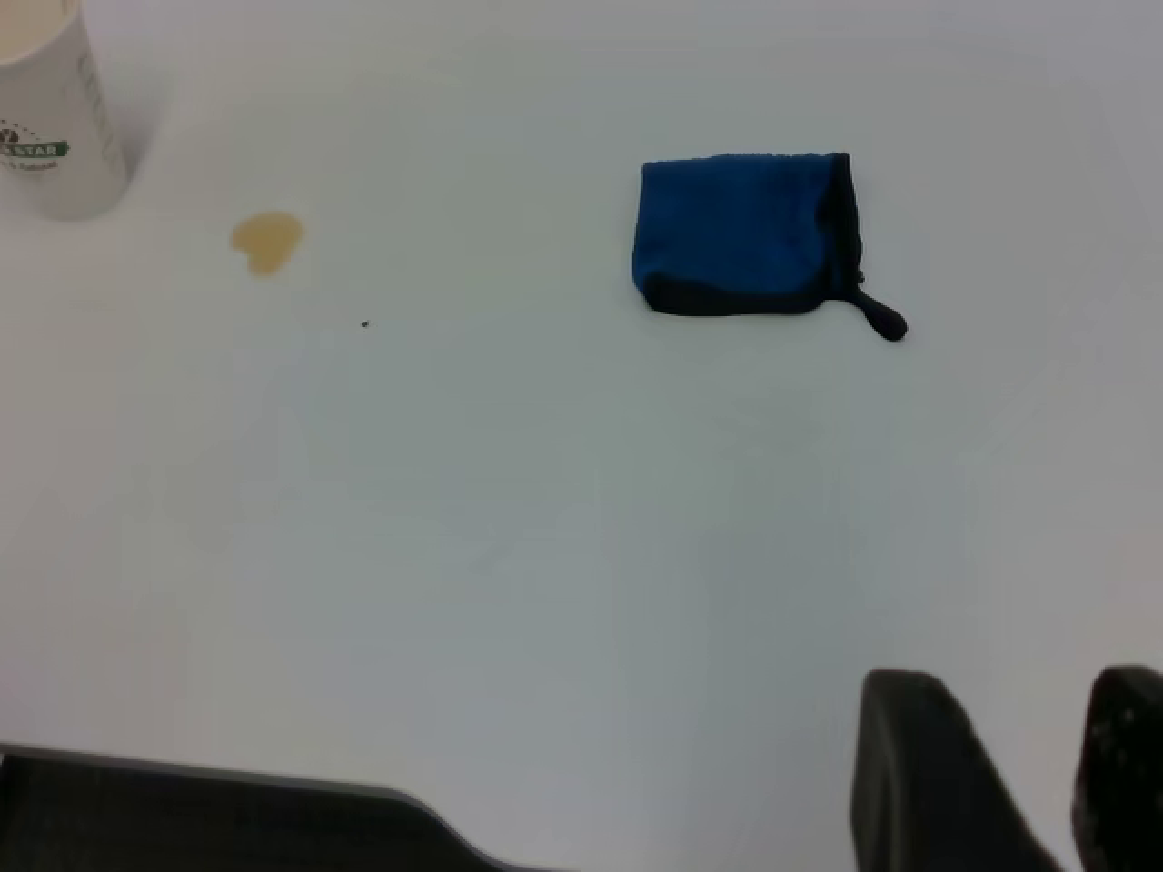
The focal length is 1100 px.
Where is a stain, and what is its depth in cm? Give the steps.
Location: (266, 240)
Edges: (246, 256), (299, 218)
Size in pixels = sqrt((299 - 246)^2 + (256 - 218)^2) = 65 px
True size ≈ 3.8 cm
Depth = focal length * true size / size in pixels = 1100 * 3.8 / 65 = 64.3 cm
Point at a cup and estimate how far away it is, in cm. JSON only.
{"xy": [55, 109], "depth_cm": 58.1}
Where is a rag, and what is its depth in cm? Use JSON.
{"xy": [735, 231], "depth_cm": 62.2}
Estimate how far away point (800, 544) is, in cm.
52.5
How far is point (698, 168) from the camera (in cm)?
64.7
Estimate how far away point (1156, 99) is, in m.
0.69
